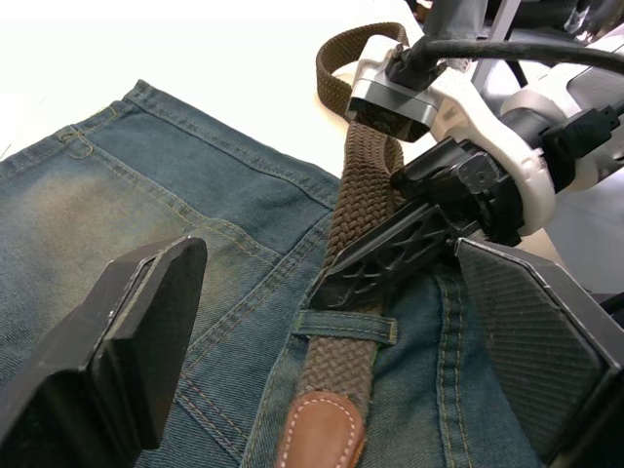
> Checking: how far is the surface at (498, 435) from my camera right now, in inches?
Somewhere near 6.5 in.
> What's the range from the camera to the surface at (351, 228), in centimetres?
About 19.8 cm from the camera.
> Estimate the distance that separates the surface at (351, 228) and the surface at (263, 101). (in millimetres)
Roughly 214 mm in a straight line.
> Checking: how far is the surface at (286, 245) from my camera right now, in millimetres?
It's roughly 244 mm from the lens.
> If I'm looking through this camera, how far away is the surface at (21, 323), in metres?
I'd estimate 0.201 m.
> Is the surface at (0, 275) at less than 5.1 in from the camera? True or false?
false
